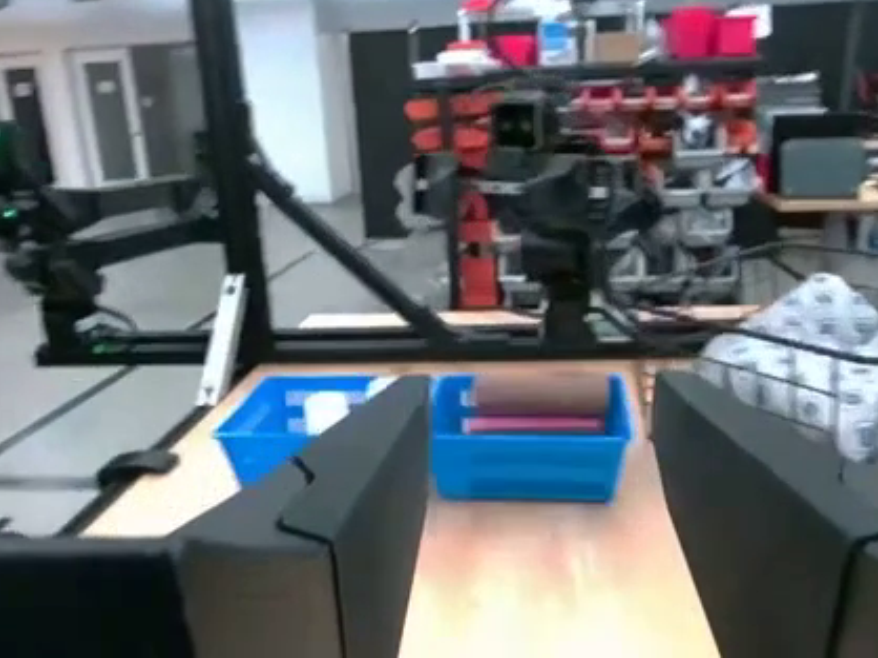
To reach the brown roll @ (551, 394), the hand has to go right.
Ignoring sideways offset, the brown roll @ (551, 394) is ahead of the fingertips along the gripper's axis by 14 inches.
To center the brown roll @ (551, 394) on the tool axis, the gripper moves 2 inches right and 8 inches down.
